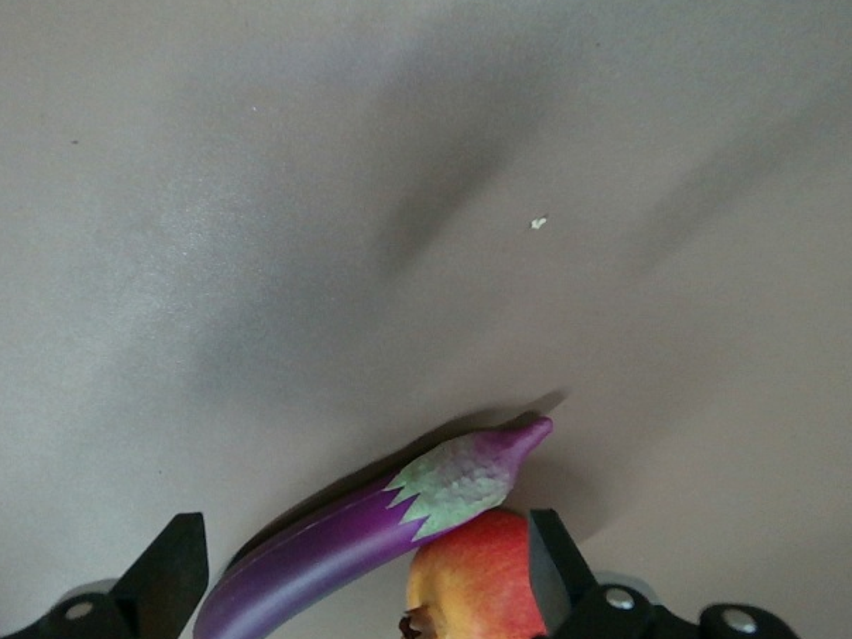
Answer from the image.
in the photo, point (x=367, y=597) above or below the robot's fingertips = below
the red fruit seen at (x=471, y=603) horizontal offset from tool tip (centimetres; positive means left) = -4.1
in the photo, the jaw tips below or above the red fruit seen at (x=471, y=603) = above
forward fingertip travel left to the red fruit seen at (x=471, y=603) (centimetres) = 6.6
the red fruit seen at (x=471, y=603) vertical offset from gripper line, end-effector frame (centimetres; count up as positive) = -7.2
